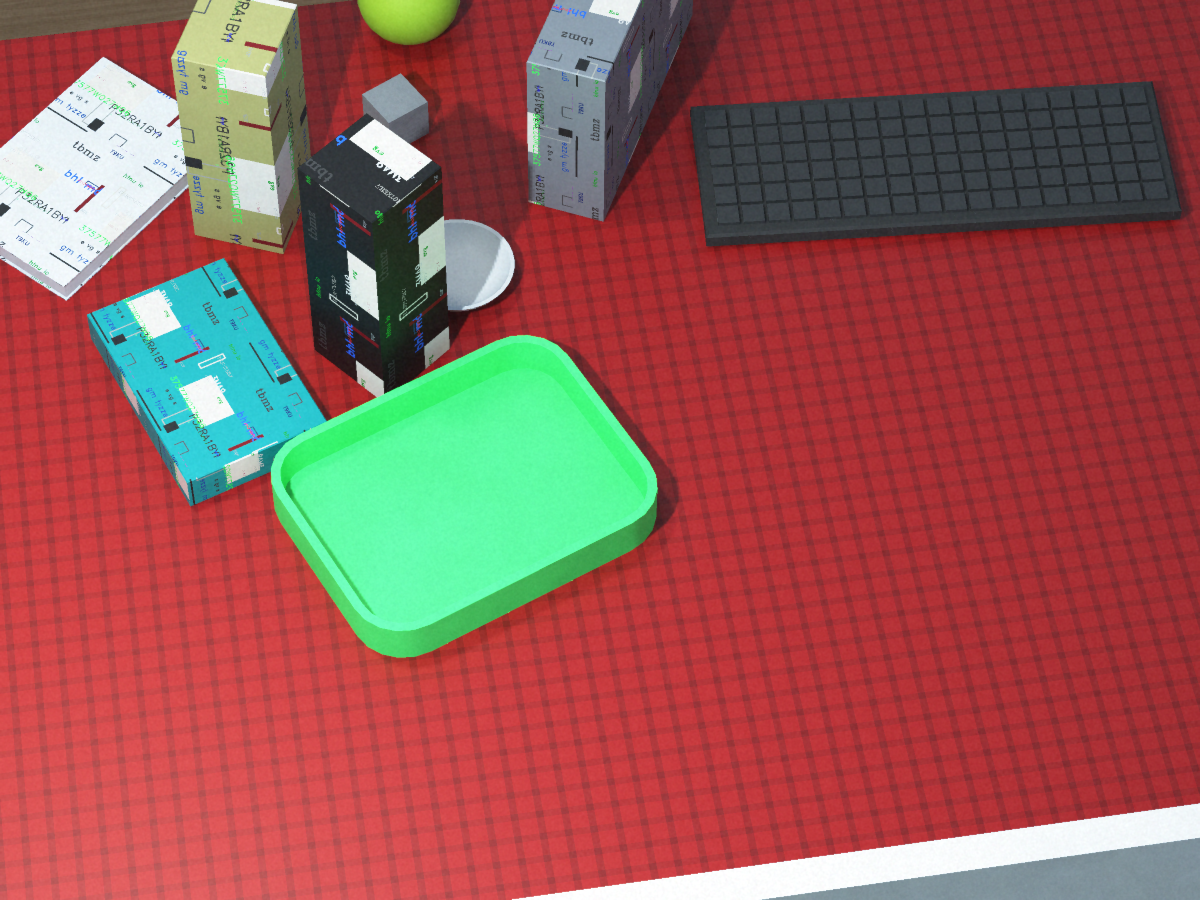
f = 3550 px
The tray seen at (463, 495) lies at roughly 2.52 m from the camera.
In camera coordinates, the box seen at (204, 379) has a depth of 2.54 m.
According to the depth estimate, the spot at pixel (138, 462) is 2.54 m from the camera.
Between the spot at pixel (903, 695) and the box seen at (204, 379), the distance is 0.55 m.
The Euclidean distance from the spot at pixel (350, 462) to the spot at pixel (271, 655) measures 0.17 m.
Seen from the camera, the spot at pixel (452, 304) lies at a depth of 2.62 m.
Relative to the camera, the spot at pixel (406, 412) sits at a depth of 2.55 m.
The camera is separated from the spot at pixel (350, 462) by 2.53 m.
